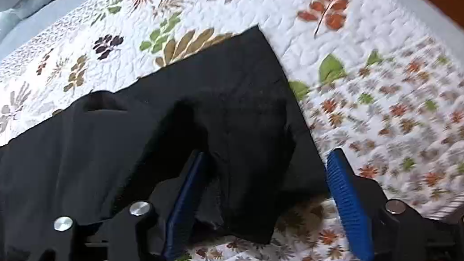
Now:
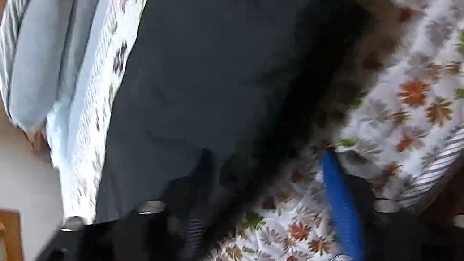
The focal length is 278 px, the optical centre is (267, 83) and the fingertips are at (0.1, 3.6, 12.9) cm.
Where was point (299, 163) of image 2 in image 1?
[238, 239]
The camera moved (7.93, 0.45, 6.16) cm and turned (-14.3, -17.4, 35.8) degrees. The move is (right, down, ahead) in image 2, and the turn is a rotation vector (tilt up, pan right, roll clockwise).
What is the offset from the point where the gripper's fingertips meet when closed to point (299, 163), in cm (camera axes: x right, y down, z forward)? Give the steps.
In image 1: (238, 239)
Lens distortion: too large to triangulate
Depth ~ 14.3 cm
Right of the camera = (x - centre x) * depth / focal length = (299 - 267) * 14.3 / 278 = 1.6 cm
Down from the camera = (y - centre y) * depth / focal length = (163 - 83) * 14.3 / 278 = 4.1 cm
From the fingertips = (right, down, depth) - fingertips = (1.6, 4.1, 14.3) - (0.1, 3.6, 12.9) = (1.5, 0.5, 1.4) cm
Between the fingers? maybe
